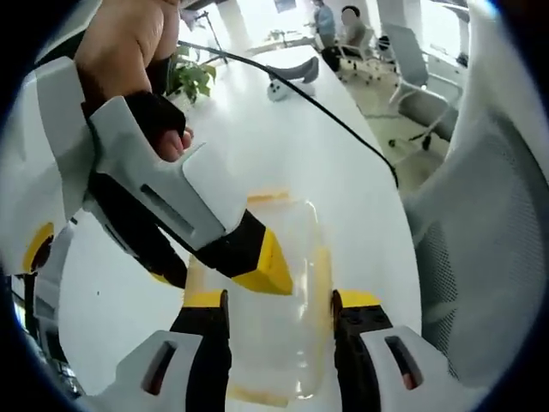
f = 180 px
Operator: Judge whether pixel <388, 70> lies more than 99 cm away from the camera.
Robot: yes
